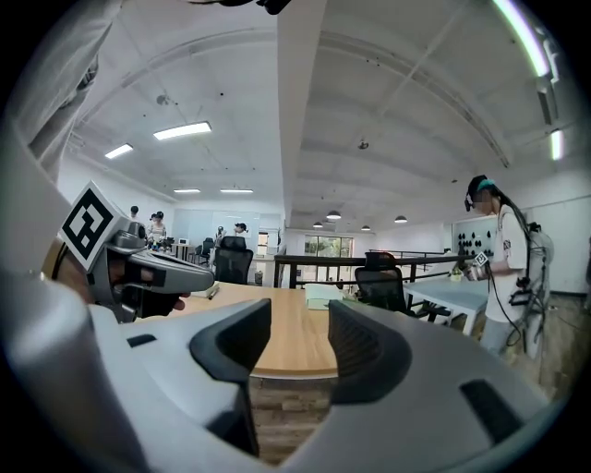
Could you estimate how far pixel (x=378, y=266) is from the camera, in m?
Answer: 1.1
Is pixel (x=416, y=191) more distant from the camera than 2.6 m? Reply YES or NO.
Answer: YES
Which is further off, pixel (x=223, y=127) or pixel (x=247, y=267)?
Answer: pixel (x=223, y=127)
From the camera, how far is pixel (x=344, y=260), in m?
Answer: 1.2
